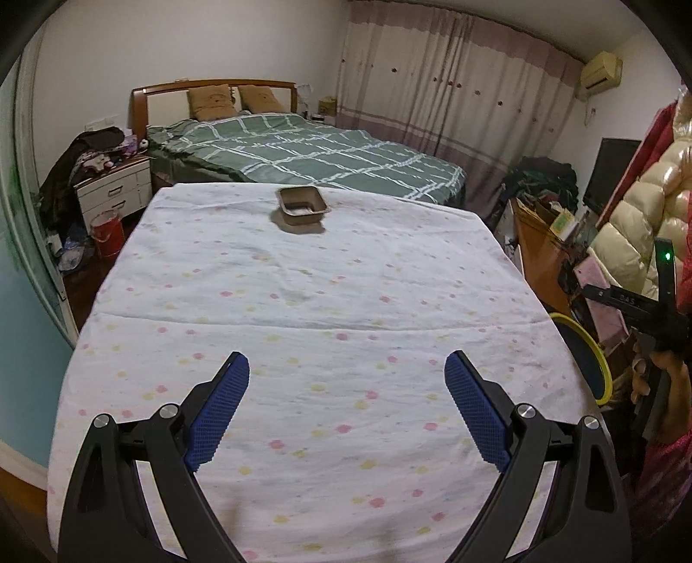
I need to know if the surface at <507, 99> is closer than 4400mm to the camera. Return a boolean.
True
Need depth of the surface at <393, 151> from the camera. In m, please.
1.884m
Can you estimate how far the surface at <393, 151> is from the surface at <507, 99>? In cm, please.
172.5cm
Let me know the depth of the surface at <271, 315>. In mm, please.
244mm
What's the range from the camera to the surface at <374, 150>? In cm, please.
178.0cm
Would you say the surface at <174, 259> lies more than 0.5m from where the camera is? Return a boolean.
False
